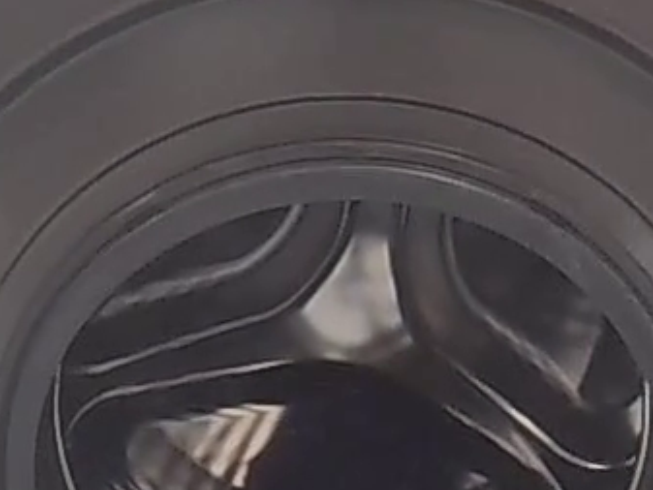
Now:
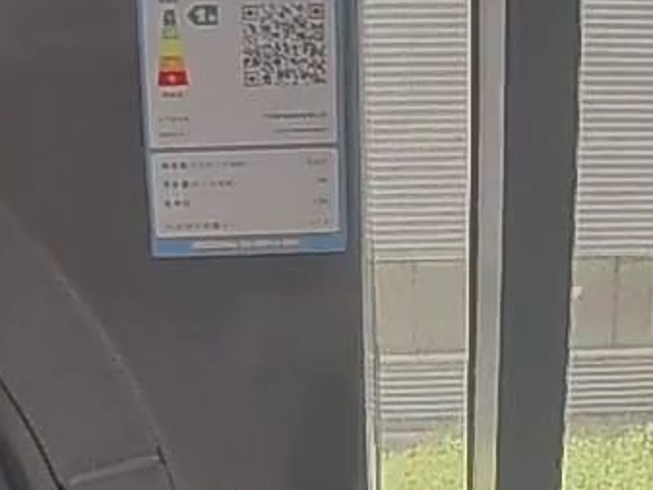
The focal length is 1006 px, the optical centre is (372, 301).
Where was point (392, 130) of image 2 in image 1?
out of view
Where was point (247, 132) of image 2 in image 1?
out of view
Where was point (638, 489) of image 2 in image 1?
out of view
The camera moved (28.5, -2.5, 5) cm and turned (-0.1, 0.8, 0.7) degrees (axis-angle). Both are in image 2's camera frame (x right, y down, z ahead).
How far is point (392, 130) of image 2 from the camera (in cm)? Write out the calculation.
Match in image 1: out of view, so can't triangulate
Depth ≈ 97.6 cm
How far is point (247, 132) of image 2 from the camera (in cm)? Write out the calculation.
Match in image 1: out of view, so can't triangulate
Depth ≈ 33.4 cm
